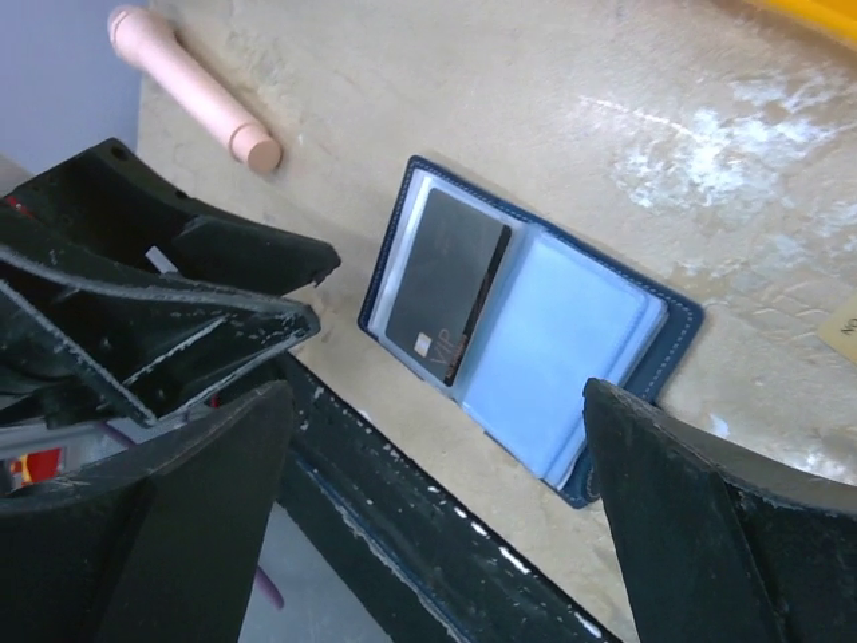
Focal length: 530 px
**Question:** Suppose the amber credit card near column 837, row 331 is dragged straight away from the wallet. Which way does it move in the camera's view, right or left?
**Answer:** Right.

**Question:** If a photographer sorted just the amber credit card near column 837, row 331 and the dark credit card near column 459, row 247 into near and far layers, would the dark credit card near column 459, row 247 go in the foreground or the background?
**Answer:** The background.

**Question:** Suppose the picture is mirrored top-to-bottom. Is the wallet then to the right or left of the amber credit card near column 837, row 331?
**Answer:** Left.

